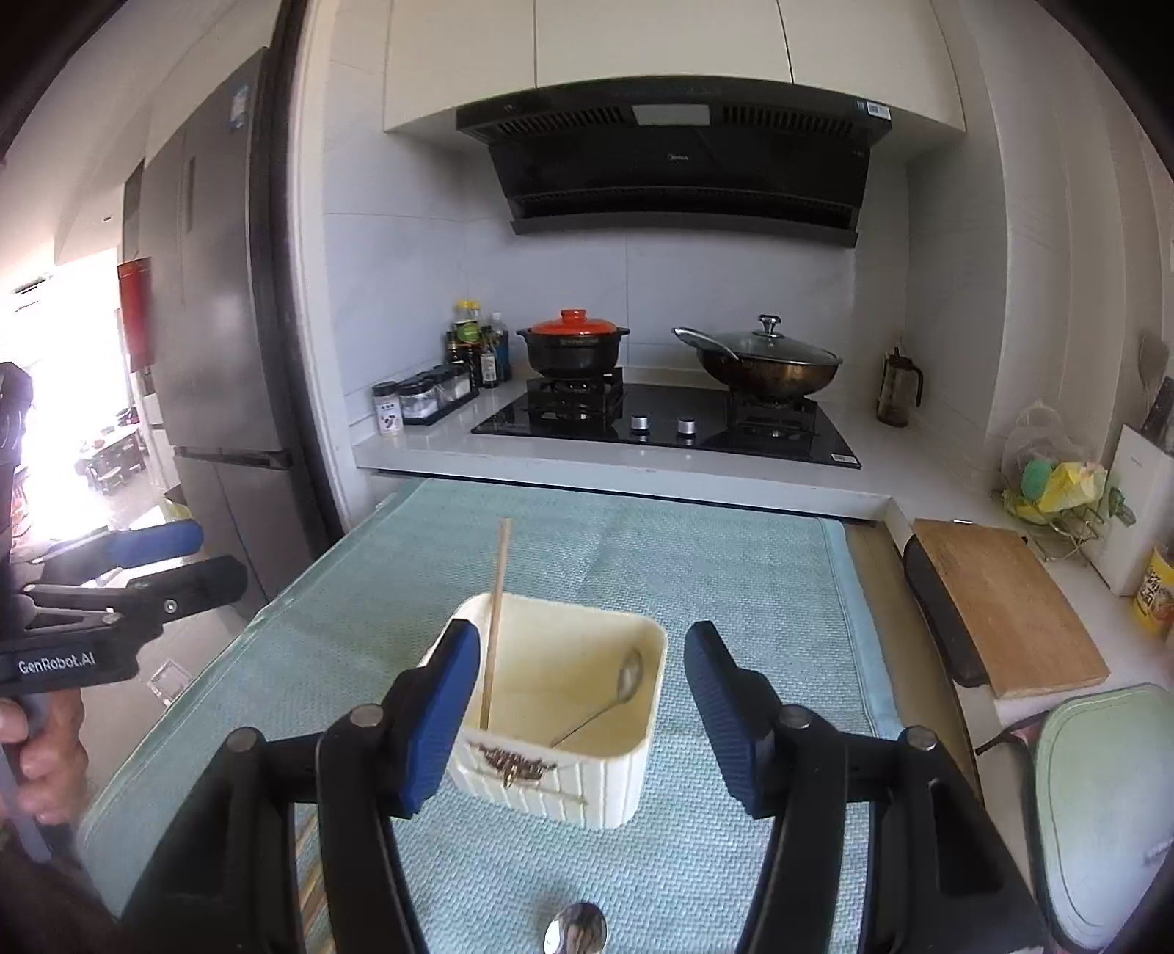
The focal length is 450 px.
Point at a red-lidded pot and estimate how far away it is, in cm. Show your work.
Pixel: (572, 346)
Endpoints: (526, 344), (619, 344)
Span in the image = 619 - 526 = 93 px
Real span: about 20.2 cm
Distance from the camera = focal length * real span / span in the image = 450 * 20.2 / 93 = 97.7 cm
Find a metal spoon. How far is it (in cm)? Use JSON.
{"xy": [629, 677], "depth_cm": 32.4}
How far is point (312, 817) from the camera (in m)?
0.27
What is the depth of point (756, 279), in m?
0.99
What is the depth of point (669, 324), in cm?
112.3
